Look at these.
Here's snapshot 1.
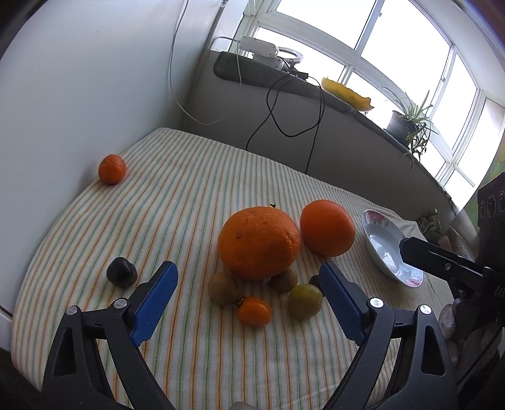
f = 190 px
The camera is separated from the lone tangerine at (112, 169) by 19 cm.
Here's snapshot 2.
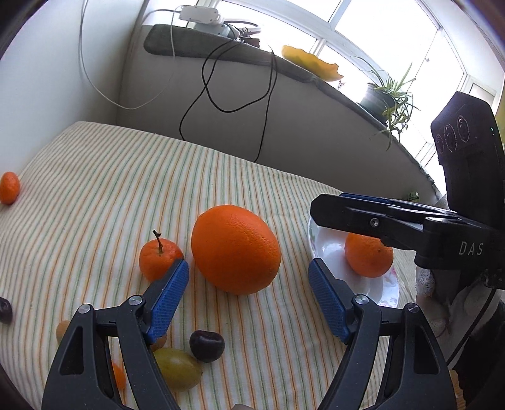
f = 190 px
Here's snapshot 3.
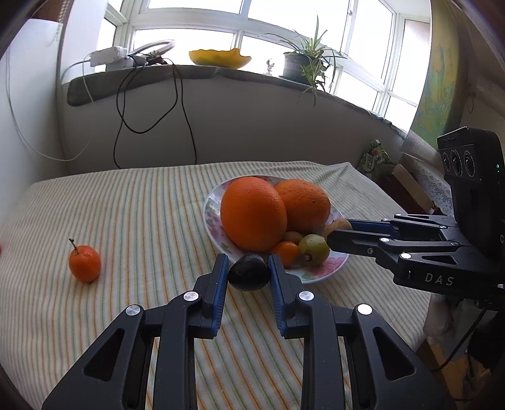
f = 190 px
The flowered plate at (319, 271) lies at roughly 17 cm from the camera.
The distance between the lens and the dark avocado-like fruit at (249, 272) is 10 cm.
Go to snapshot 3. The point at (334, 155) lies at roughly 73 cm from the camera.
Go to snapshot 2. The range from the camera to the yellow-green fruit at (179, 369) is 8 cm.
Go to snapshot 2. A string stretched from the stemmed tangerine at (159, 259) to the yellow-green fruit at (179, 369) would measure 8 cm.
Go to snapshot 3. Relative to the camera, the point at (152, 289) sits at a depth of 15 cm.
